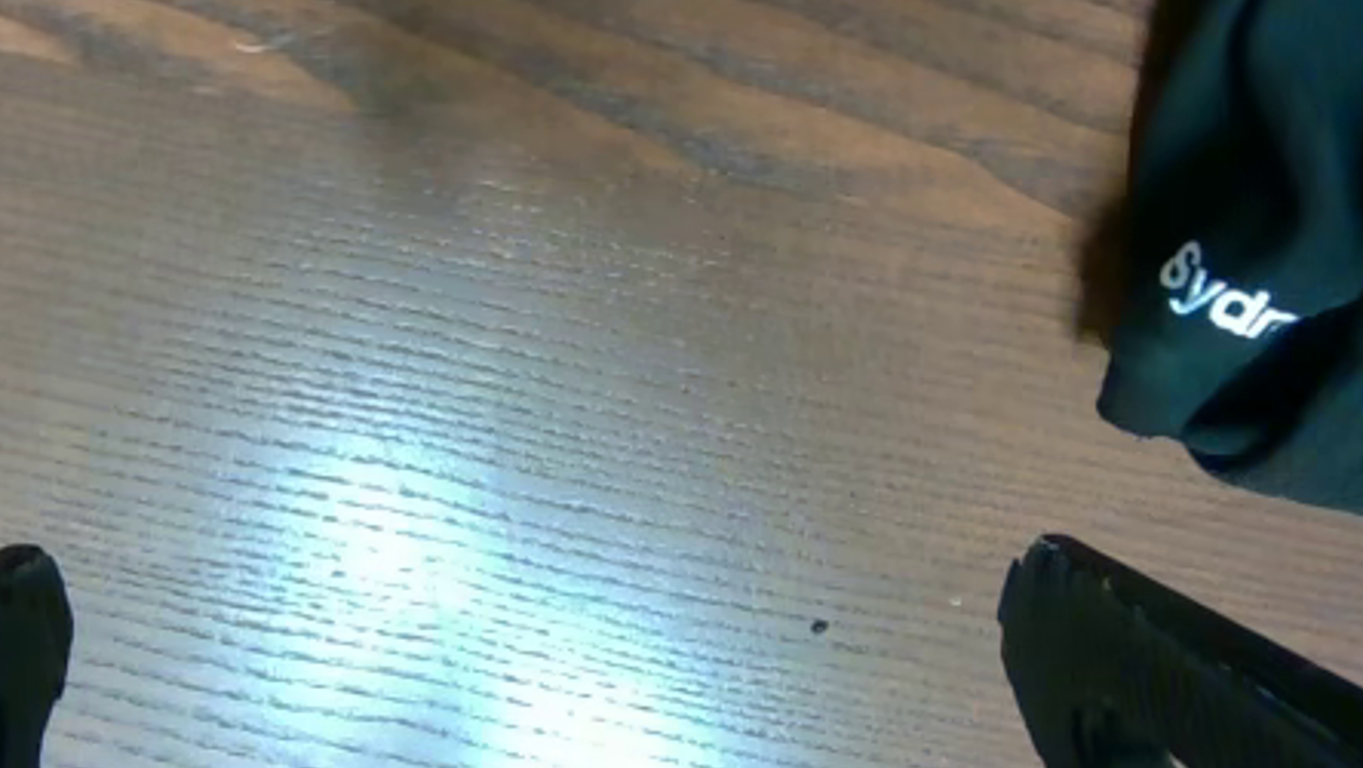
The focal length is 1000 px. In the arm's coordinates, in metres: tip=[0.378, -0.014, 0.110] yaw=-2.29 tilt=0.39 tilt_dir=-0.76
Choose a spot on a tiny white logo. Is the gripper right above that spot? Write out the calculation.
Tiny white logo: pixel (1238, 311)
Going straight down, the gripper lands at: (524, 360)
Offset right in the picture ~ 0.129 m
Offset up in the picture ~ 0.017 m
Picture right, in the arm's axes = (cos(yaw), sin(yaw)) = (cos(-2.29), sin(-2.29)) = (-0.659, -0.752)
Picture up, in the arm's axes = (-sin(yaw), cos(yaw)) = (0.752, -0.659)
Move = offset right * picture right + offset up * picture up = 0.129 * (-0.659, -0.752) + 0.017 * (0.752, -0.659) = (-0.072, -0.108) m
Goal = tip + move = (0.378, -0.014) + (-0.072, -0.108) = (0.306, -0.122) m
Distance to move = sqrt((-0.072)**2 + (-0.108)**2) = 0.130 m
Lined up (within 0.02 m)? 0.130 >= 0.02, so no
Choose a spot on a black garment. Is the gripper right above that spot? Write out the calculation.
Black garment: pixel (1312, 342)
Going straight down, the gripper lands at: (524, 360)
Offset right in the picture ~ 0.148 m
Offset up in the picture ~ 0.010 m
Picture right, in the arm's axes = (cos(yaw), sin(yaw)) = (cos(-2.29), sin(-2.29)) = (-0.659, -0.752)
Picture up, in the arm's axes = (-sin(yaw), cos(yaw)) = (0.752, -0.659)
Move = offset right * picture right + offset up * picture up = 0.148 * (-0.659, -0.752) + 0.010 * (0.752, -0.659) = (-0.090, -0.118) m
Goal = tip + move = (0.378, -0.014) + (-0.090, -0.118) = (0.288, -0.132) m
Distance to move = sqrt((-0.090)**2 + (-0.118)**2) = 0.148 m
Lined up (within 0.02 m)? 0.148 >= 0.02, so no
